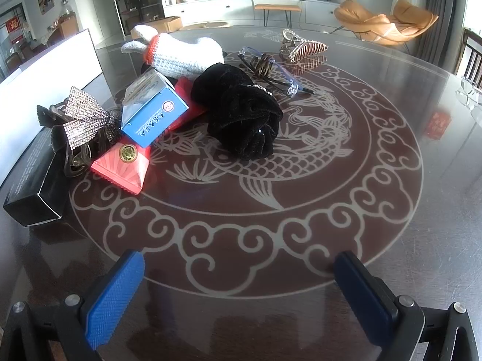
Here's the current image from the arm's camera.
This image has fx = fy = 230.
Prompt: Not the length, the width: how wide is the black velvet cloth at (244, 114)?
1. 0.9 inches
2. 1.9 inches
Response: 2

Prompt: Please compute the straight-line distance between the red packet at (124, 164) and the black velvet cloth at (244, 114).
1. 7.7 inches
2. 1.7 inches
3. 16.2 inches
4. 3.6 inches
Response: 4

